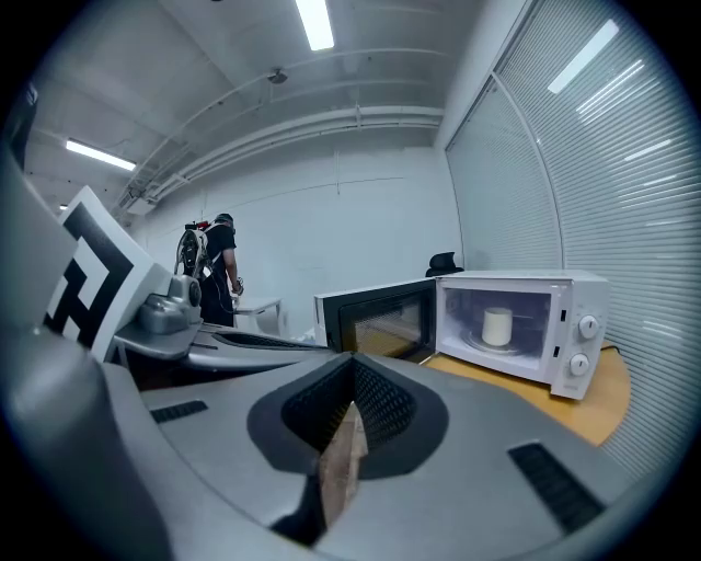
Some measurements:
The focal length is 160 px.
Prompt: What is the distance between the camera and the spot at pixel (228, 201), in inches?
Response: Estimated at 89.5 in.

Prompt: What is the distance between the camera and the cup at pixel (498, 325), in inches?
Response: Estimated at 14.4 in.

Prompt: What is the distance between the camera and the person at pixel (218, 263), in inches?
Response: Estimated at 49.1 in.

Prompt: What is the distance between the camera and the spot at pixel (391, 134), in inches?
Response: Estimated at 77.5 in.

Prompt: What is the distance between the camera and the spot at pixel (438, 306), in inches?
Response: Estimated at 18.4 in.

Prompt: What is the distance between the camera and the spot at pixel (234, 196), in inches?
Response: Estimated at 88.7 in.

